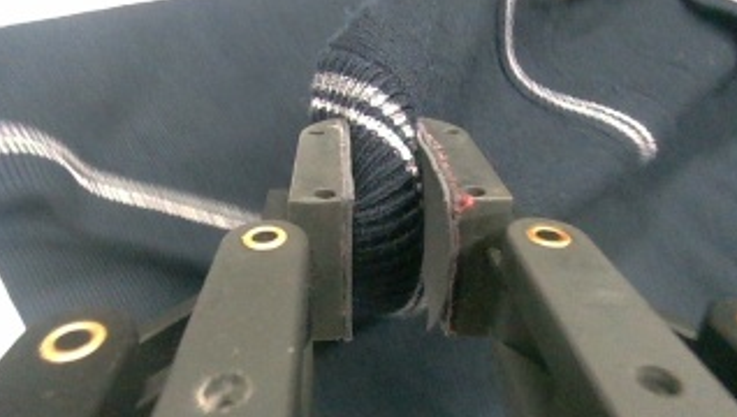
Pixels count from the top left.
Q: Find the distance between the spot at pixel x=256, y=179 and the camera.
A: 7.6 inches
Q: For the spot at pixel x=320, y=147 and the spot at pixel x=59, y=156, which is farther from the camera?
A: the spot at pixel x=59, y=156
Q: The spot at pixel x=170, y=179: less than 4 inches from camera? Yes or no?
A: no
